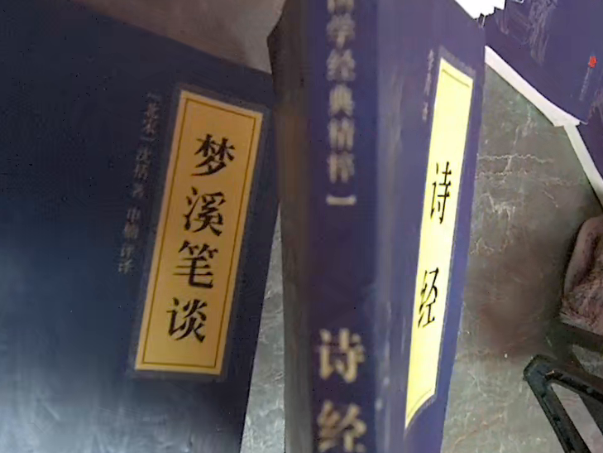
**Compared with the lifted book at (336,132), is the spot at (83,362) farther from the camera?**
Yes.

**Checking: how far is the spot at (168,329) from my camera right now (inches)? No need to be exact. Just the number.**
8

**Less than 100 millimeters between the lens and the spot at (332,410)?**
Yes.

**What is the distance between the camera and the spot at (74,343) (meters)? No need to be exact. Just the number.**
0.19

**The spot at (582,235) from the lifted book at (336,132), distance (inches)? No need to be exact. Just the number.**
17

